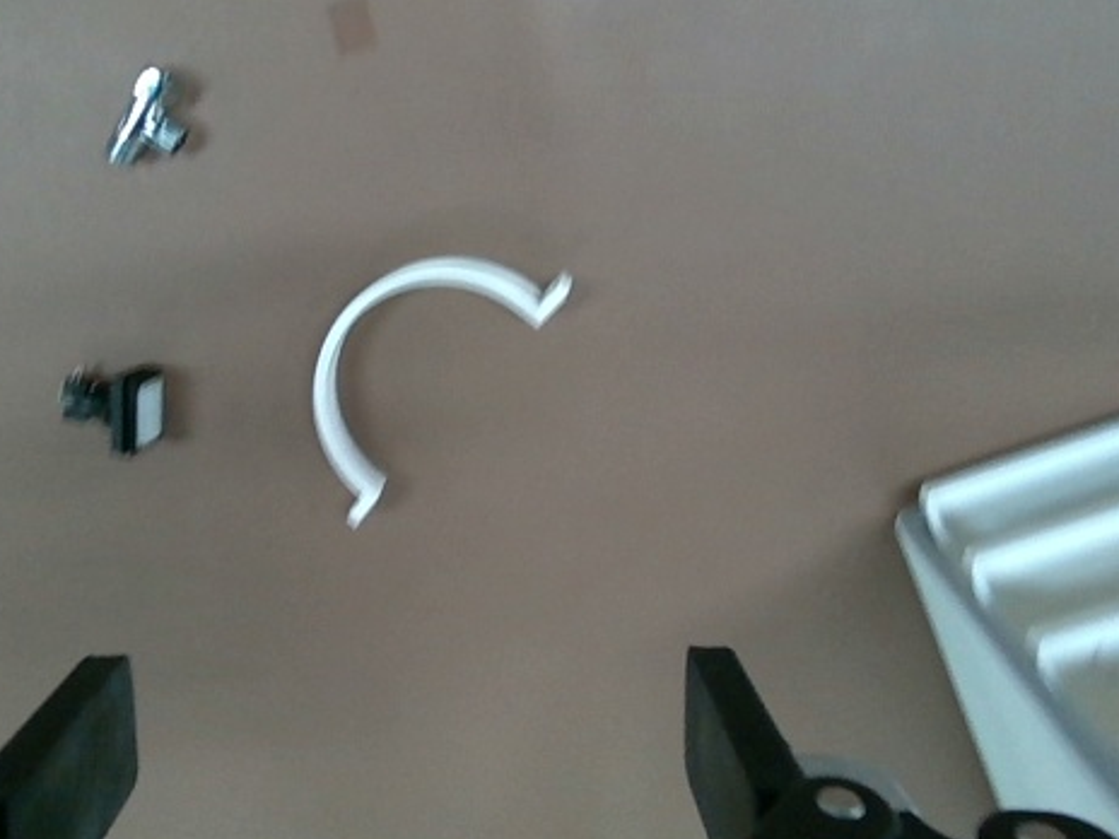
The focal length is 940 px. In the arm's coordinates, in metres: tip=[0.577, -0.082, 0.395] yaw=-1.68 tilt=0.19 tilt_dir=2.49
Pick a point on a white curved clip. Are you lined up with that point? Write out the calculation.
White curved clip: pixel (478, 276)
Spot straight below the gripper: (520, 254)
Error right in the image ≈ -0.023 m
Error up in the image ≈ -0.011 m
Image right, in the arm's axes = (cos(yaw), sin(yaw)) = (cos(-1.68), sin(-1.68)) = (-0.109, -0.994)
Image up, in the arm's axes = (-sin(yaw), cos(yaw)) = (0.994, -0.109)
Move = error right * image right + error up * image up = -0.023 * (-0.109, -0.994) + (-0.011) * (0.994, -0.109) = (-0.008, 0.024) m
Goal = tip + move = (0.577, -0.082) + (-0.008, 0.024) = (0.569, -0.058) m
Distance to move = sqrt((-0.008)^2 + 0.024^2) = 0.025 m
Lined up (within 0.02 m)? 0.025 >= 0.02, so no
